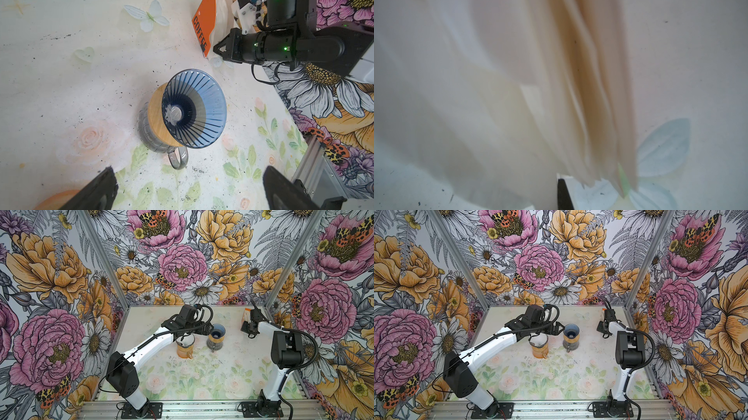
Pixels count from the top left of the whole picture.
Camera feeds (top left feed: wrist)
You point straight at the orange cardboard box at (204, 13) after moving four centimetres right and eight centimetres up.
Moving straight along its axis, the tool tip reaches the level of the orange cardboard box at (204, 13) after forty centimetres.
